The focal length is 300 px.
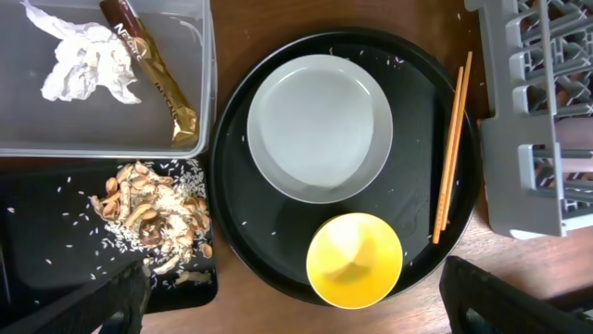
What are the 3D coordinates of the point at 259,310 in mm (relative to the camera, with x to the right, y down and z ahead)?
(-51, 194, 408)

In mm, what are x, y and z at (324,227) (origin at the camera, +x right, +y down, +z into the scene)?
(33, 72, 365)

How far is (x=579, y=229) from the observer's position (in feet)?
1.508

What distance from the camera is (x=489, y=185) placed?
1.399ft

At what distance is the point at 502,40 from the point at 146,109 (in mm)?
450

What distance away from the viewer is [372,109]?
40.0cm

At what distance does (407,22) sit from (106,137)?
42.0 cm

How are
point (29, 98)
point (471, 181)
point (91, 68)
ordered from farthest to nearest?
point (471, 181) > point (29, 98) > point (91, 68)

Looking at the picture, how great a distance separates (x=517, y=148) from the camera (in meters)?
0.374

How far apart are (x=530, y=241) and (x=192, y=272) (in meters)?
0.494

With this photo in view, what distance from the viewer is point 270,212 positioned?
399mm

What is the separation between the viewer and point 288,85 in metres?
0.386

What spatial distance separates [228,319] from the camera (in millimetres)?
404

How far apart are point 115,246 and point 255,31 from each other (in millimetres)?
326

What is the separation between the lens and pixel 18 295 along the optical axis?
1.207 feet

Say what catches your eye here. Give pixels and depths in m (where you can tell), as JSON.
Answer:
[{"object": "round black tray", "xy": [417, 93], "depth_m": 0.413}, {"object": "white tissue", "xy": [88, 65], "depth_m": 0.320}, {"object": "shallow black tray", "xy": [37, 250], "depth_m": 0.367}, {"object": "clear tub", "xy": [56, 139]}]

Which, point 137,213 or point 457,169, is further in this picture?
point 457,169
